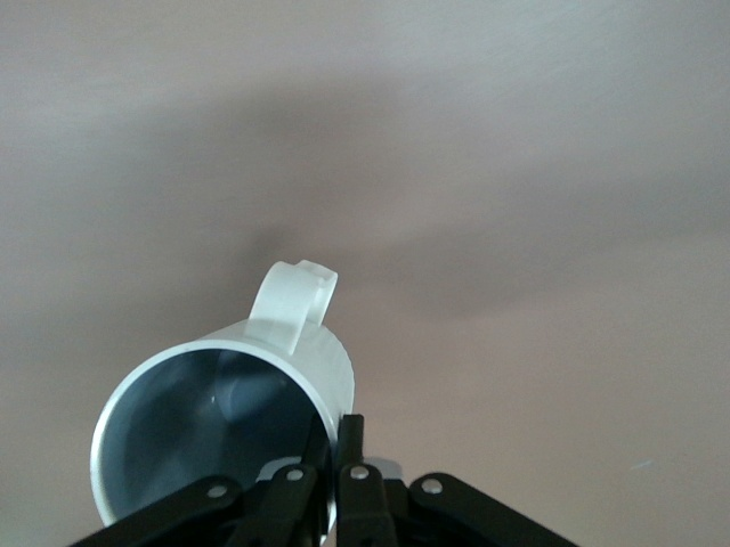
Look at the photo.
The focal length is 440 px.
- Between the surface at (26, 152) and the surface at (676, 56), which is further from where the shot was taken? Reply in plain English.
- The surface at (26, 152), it's more distant.
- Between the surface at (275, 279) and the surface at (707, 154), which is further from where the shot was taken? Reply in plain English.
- The surface at (707, 154), it's more distant.
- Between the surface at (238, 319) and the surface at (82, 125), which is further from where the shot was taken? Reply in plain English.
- The surface at (238, 319), it's more distant.
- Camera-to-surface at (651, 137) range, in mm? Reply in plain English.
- Around 294 mm.
